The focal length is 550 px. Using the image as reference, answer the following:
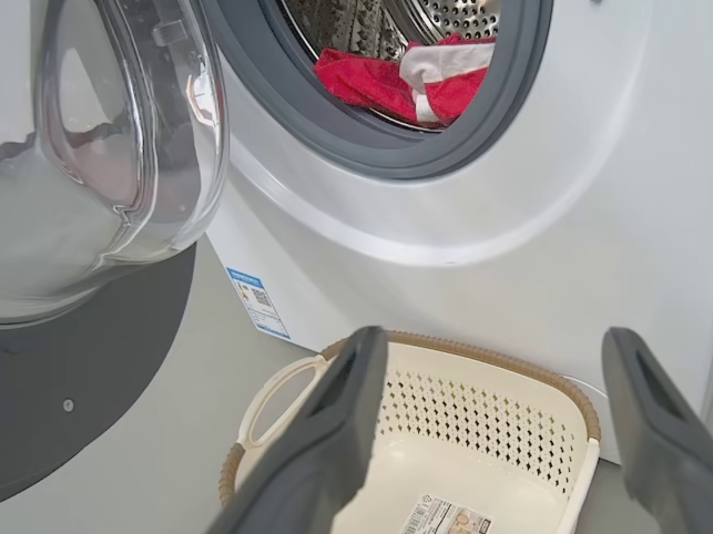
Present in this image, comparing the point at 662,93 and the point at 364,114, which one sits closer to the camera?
the point at 662,93

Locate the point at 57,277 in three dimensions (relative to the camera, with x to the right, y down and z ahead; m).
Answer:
(-0.167, 0.007, 0.349)

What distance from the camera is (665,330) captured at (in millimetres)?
380

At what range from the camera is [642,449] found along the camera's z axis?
0.248 feet

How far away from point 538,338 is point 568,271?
0.090m

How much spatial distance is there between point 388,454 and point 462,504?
114 millimetres

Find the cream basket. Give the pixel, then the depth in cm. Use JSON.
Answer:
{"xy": [478, 410], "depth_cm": 56.5}

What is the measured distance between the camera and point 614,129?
0.328m

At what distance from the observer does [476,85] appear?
46.6 centimetres

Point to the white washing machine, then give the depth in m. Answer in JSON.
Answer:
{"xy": [609, 132], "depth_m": 0.335}

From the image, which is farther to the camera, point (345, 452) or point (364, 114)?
point (364, 114)

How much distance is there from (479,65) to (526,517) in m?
0.438

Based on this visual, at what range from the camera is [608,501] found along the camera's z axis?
1.671 feet

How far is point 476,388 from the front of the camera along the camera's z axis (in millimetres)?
551

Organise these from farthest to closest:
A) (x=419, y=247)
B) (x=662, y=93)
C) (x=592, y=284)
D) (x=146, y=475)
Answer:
(x=146, y=475)
(x=419, y=247)
(x=592, y=284)
(x=662, y=93)

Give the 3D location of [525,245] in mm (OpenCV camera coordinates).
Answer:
(133, -18, 422)

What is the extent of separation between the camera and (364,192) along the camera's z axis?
0.543 m

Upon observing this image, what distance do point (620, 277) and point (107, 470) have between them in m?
0.678

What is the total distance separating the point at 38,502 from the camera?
2.410 feet
